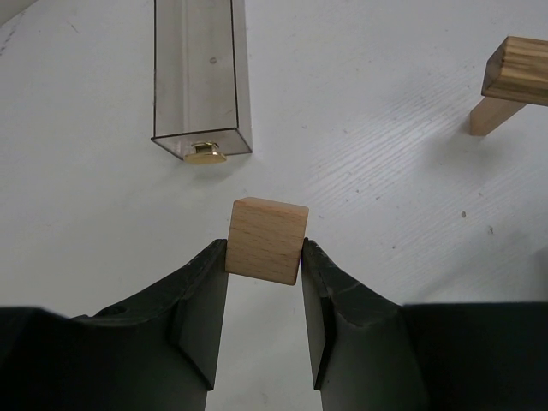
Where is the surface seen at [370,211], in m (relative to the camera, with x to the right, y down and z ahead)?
(0.090, 0.002, 0.322)

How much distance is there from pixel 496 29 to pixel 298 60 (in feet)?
0.647

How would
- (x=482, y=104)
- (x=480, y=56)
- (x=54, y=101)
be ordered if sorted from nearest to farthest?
(x=482, y=104), (x=480, y=56), (x=54, y=101)

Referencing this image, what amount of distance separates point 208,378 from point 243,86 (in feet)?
0.945

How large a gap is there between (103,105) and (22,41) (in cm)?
15.0

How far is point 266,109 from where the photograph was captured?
13.90 inches

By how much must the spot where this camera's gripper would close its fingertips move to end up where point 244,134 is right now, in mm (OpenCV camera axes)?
(-24, -87, 164)

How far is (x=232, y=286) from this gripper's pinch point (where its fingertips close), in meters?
0.195

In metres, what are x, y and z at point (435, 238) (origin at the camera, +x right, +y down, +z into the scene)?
(0.148, 0.026, 0.310)

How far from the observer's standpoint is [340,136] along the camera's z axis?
1.105ft

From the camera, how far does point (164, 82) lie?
329mm

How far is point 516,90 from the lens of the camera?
22.9cm

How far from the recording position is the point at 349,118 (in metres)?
0.338

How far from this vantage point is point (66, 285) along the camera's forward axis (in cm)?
35.8

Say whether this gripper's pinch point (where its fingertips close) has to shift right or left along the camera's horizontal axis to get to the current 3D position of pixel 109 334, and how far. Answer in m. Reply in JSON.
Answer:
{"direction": "left", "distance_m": 0.017}

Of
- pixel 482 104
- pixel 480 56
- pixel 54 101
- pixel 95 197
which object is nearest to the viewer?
pixel 482 104

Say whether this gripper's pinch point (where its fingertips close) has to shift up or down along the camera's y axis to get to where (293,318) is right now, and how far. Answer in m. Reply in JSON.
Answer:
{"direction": "down", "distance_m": 0.087}

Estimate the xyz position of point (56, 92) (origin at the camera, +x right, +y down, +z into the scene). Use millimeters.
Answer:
(-264, -141, 396)

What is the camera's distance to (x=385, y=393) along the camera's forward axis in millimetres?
45

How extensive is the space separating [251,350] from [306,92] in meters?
0.265

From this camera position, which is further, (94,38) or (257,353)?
(94,38)

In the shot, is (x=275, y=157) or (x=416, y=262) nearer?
(x=416, y=262)

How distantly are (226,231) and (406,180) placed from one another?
7.23 inches

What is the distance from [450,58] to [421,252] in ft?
0.641

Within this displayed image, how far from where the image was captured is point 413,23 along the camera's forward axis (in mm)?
342

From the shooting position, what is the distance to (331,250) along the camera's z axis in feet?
1.058
